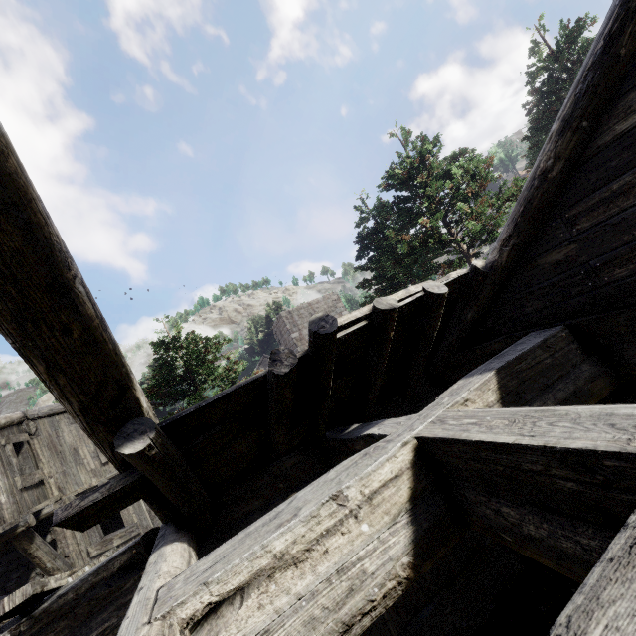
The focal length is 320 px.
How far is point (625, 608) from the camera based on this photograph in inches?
28.0

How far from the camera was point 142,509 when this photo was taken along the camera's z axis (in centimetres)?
1052

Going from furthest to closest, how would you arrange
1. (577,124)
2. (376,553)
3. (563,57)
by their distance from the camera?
(563,57)
(577,124)
(376,553)

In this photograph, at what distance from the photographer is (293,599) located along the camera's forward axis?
194cm

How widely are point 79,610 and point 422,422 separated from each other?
13.5 feet

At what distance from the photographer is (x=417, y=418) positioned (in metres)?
2.79

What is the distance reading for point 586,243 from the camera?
3346 mm

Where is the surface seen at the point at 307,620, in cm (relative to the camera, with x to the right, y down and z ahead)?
(-6, 180, 189)

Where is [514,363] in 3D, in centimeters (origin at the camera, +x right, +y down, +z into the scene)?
(191, 44, 309)

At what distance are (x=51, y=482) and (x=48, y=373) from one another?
37.7 ft

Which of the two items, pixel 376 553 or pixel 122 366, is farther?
pixel 122 366

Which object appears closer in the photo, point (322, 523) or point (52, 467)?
point (322, 523)

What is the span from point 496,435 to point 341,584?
135 centimetres

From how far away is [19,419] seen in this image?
1002cm

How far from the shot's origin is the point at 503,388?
9.75ft

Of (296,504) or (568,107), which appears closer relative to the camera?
(296,504)

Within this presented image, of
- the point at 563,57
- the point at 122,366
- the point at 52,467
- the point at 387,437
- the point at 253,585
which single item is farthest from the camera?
the point at 563,57

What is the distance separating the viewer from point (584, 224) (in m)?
3.31

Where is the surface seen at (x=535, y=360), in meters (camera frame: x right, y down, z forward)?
(2.18, 0.42, 3.19)

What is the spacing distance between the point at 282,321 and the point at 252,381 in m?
24.7

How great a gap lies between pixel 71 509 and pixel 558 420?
11.3 feet

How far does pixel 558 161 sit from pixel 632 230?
95 centimetres

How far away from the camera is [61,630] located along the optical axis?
3.29 meters
